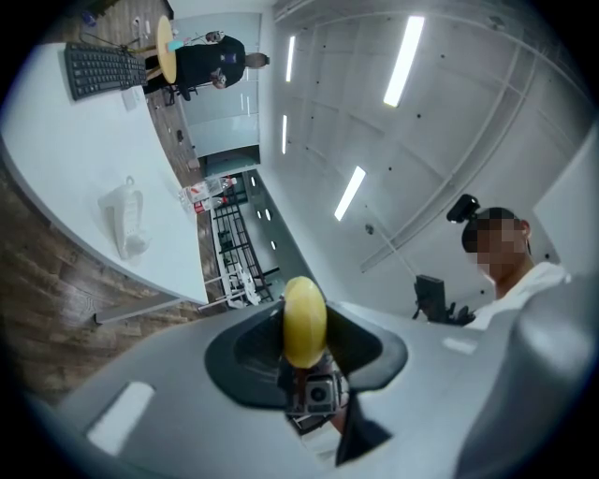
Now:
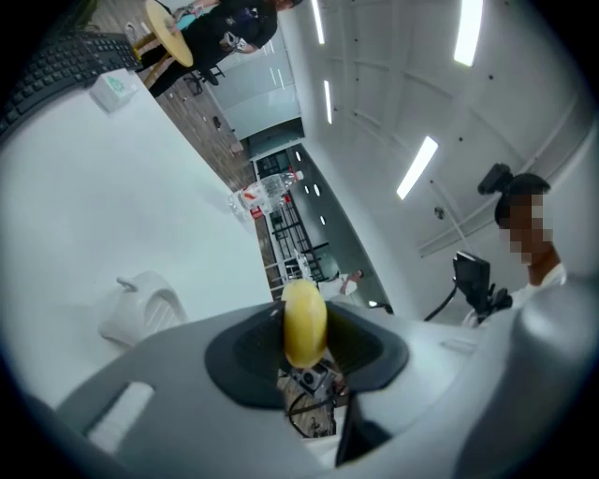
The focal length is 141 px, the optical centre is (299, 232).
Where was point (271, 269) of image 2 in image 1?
[215, 287]
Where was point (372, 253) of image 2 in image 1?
[317, 271]
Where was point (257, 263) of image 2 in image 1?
[194, 246]
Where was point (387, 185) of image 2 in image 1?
[327, 209]
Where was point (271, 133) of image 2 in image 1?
[229, 156]
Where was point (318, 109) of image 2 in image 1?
[275, 140]
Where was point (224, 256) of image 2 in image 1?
[167, 224]
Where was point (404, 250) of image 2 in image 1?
[347, 267]
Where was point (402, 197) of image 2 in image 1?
[339, 219]
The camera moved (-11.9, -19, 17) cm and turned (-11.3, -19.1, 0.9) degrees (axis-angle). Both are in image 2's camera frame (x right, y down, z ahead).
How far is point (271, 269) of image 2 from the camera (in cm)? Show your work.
In image 1: (215, 287)
Lens distortion: too large to triangulate
Depth by eye ≈ 288.2 cm
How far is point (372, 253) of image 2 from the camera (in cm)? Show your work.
In image 1: (317, 271)
Lens distortion: small
Without the rotation = (317, 271) rotated by (11.3, 19.1, -0.9) degrees = (368, 244)
Disparity in y = 244 - 253 = -9 px, too small to triangulate
Depth by eye ≈ 308.4 cm
